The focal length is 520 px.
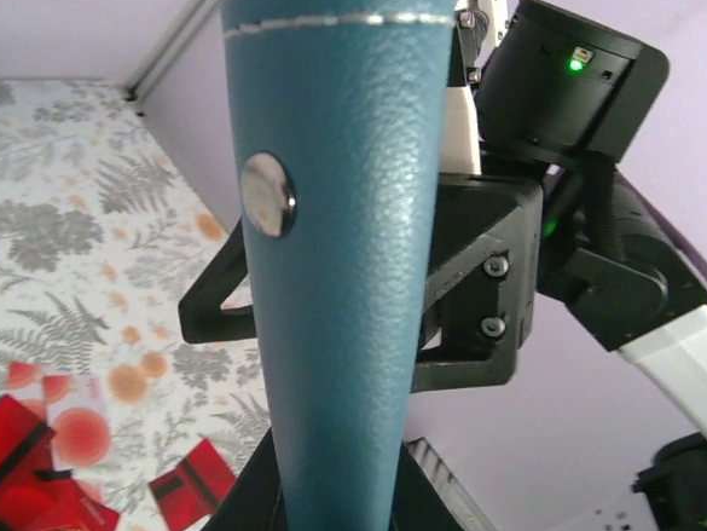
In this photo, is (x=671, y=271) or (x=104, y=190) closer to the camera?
(x=671, y=271)

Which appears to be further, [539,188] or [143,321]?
[143,321]

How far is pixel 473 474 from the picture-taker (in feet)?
2.805

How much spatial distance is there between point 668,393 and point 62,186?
0.609 m

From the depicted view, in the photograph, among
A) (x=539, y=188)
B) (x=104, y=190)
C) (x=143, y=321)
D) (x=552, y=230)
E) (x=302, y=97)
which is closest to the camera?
(x=302, y=97)

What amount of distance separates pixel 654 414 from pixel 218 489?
0.579m

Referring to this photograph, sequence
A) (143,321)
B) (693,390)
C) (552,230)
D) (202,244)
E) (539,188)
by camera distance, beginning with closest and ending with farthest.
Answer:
(539,188) → (552,230) → (693,390) → (143,321) → (202,244)

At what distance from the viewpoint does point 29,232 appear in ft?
1.704

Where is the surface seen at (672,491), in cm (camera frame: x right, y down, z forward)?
(23.6, 16.7, 40.0)

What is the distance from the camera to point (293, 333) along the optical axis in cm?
4.5

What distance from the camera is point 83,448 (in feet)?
1.462

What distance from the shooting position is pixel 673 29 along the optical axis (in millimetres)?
580

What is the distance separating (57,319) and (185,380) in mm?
148

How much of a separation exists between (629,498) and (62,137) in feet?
2.315

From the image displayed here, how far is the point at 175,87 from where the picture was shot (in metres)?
0.803

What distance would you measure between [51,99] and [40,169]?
127mm

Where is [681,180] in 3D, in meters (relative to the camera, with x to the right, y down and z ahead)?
(0.379, -0.098, 0.624)

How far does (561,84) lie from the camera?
0.225 m

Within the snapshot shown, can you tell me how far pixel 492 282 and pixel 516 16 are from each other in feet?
0.439

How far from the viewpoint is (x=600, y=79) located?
225mm

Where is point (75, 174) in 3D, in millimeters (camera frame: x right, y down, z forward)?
(-335, -109, 607)

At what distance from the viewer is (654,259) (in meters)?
0.257

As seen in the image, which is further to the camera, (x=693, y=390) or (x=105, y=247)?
(x=105, y=247)
